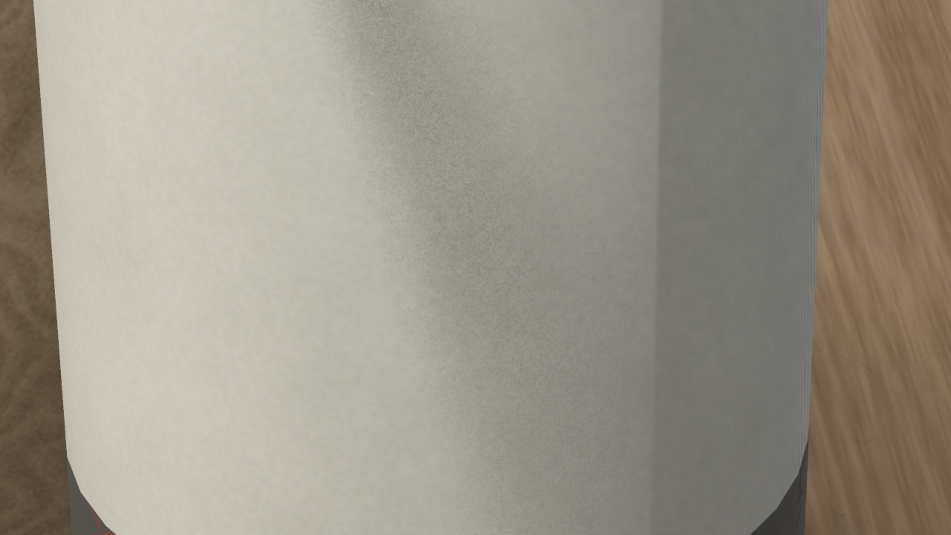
camera depth of the spot at pixel (x=550, y=384): 15.6in
the spot at pixel (x=4, y=406) vs the spot at pixel (x=245, y=261) farther: The spot at pixel (x=4, y=406)
distance from the spot at pixel (x=96, y=481) to the spot at pixel (x=897, y=427): 12.8in
measured depth of the spot at pixel (x=96, y=481): 16.8in
the spot at pixel (x=897, y=427) camera range: 28.6in
